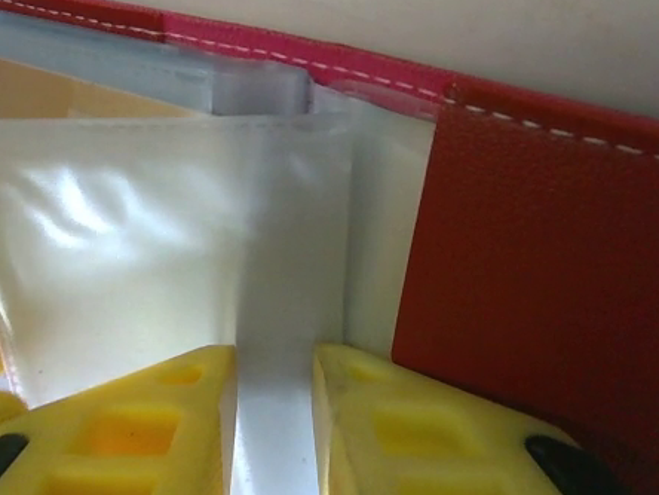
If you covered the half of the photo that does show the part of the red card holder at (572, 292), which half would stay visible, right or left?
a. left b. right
a
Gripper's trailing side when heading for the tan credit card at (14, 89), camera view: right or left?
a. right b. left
a
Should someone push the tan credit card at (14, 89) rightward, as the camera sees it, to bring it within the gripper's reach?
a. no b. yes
b
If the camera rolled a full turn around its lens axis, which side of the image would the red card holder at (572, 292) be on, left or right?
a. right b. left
a
